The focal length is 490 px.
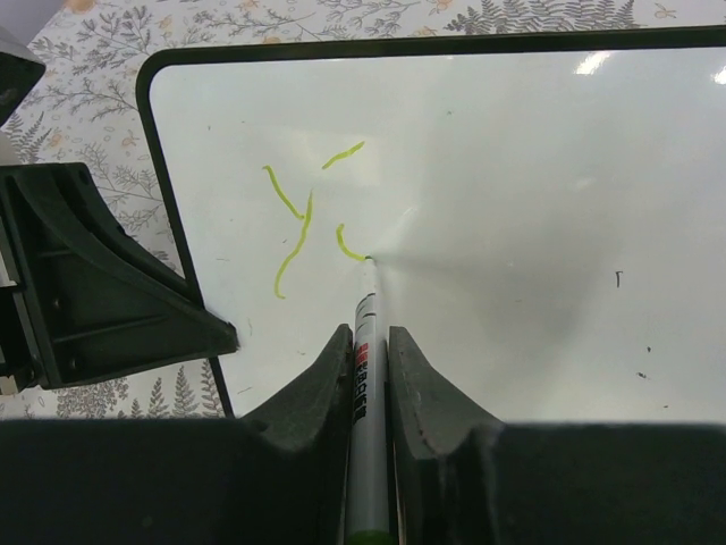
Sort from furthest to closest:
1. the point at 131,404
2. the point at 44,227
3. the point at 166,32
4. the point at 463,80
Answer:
the point at 166,32 → the point at 131,404 → the point at 44,227 → the point at 463,80

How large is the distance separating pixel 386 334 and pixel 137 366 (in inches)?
6.00

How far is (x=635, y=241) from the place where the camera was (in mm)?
194

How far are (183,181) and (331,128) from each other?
0.235ft

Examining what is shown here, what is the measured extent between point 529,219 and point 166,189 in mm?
155

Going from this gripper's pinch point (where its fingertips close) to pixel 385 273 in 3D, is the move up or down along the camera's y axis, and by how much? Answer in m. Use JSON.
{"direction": "up", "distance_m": 0.020}

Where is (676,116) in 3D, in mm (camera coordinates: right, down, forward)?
(111, -55, 169)

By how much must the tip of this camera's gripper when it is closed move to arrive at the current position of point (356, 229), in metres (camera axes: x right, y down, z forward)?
(-0.006, -0.038, 0.056)

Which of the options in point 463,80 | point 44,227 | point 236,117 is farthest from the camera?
point 44,227

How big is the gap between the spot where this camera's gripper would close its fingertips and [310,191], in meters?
0.08

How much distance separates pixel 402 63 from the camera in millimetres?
172

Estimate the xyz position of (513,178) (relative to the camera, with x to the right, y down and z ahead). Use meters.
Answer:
(0.057, -0.036, 0.186)

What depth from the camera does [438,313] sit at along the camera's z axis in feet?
0.71

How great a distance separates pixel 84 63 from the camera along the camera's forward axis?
19.80 inches

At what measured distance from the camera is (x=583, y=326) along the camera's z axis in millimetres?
212

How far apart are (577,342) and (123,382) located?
11.70 inches

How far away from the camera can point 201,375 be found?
335mm

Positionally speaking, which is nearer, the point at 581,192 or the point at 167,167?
the point at 581,192

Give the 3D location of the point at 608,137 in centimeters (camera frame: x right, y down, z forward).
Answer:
(9.0, -4.9, 17.6)

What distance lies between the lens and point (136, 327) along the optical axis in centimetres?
23.6

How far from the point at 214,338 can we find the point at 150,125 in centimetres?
10.2

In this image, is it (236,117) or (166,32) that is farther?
(166,32)

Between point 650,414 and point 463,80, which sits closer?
point 463,80

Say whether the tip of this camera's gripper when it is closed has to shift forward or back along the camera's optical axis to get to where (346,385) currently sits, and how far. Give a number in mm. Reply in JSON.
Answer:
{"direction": "back", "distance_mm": 47}

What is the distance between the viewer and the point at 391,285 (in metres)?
0.21

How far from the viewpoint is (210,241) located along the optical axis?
0.737ft

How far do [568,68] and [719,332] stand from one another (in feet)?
0.43
